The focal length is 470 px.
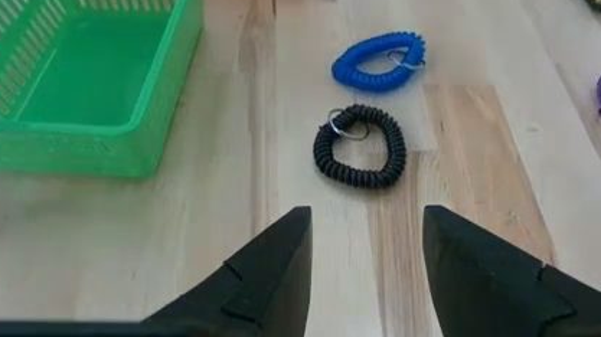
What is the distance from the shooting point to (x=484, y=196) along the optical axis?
23.4cm

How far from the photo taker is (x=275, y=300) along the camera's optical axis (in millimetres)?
66

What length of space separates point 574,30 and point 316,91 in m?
0.18

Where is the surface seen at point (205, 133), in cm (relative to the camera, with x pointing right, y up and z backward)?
(-5.2, 2.0, -26.2)

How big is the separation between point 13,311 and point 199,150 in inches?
4.30

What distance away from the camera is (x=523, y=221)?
0.744 ft

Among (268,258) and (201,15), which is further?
(201,15)

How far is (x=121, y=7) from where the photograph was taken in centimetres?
30.6

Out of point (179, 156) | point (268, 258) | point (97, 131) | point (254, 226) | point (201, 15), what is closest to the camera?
point (268, 258)

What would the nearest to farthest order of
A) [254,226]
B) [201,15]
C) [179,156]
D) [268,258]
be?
[268,258] < [254,226] < [179,156] < [201,15]

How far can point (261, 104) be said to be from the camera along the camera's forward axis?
0.891ft

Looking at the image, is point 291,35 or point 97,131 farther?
point 291,35

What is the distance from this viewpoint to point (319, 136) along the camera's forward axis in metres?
0.25

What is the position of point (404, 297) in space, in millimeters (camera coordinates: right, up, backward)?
(47, -57, -209)

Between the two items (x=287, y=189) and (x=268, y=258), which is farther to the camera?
(x=287, y=189)

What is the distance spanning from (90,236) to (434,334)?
165 millimetres

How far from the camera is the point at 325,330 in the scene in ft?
0.67

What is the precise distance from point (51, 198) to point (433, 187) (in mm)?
194

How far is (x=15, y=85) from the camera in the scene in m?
0.27

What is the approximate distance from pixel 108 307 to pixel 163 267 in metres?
0.03

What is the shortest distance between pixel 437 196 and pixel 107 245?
0.16 m

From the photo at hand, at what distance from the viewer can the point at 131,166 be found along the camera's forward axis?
0.23 meters

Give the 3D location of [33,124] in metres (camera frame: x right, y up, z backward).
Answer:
(-0.110, 0.018, -0.197)
